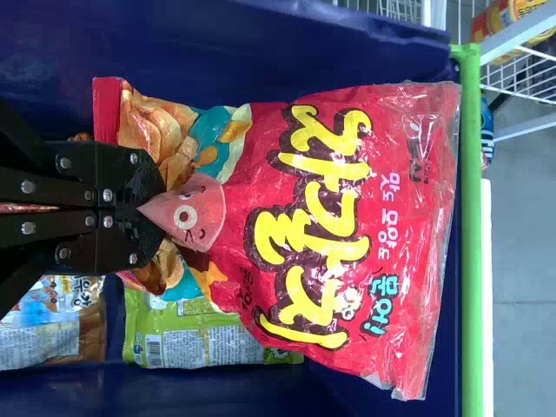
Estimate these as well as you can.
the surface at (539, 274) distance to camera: 4.6 feet
